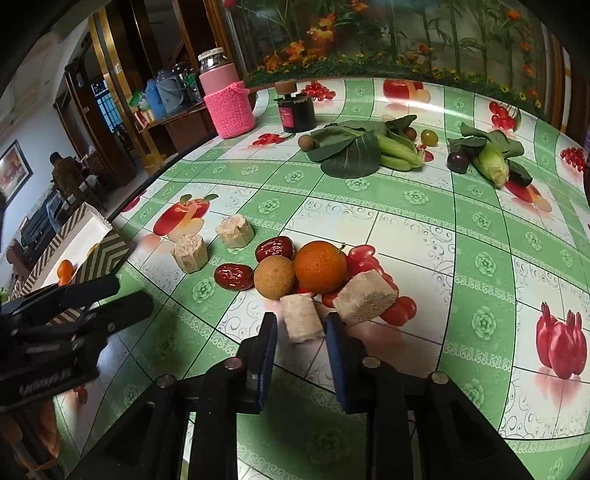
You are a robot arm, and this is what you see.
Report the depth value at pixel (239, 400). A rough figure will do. 0.06m
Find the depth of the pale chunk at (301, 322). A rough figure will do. 0.11m
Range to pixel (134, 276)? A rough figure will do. 0.19m
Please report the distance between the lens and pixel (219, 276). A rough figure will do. 0.15m
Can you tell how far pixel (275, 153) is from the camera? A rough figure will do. 0.28m
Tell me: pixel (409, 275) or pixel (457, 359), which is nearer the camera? Pixel (457, 359)
